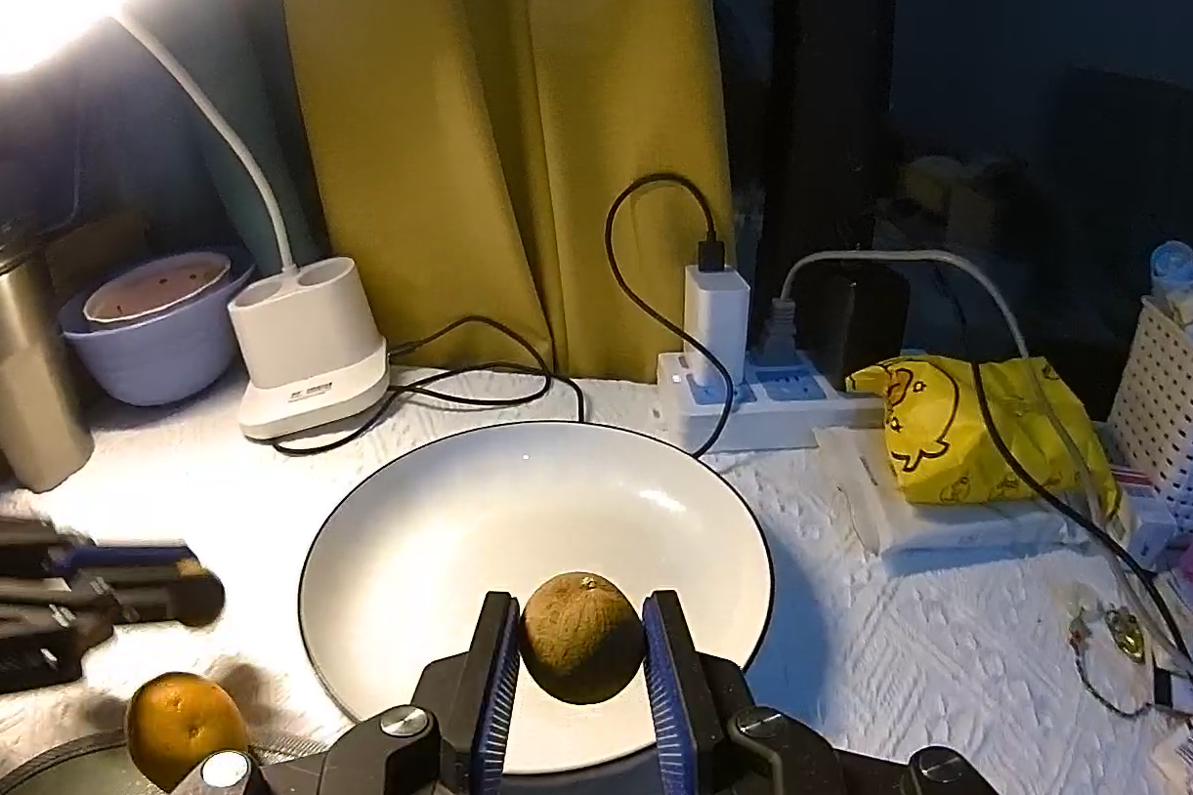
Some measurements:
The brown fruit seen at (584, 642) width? 2.3 centimetres
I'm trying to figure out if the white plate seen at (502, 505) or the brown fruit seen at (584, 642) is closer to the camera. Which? The brown fruit
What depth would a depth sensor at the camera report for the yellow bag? 23.3 centimetres
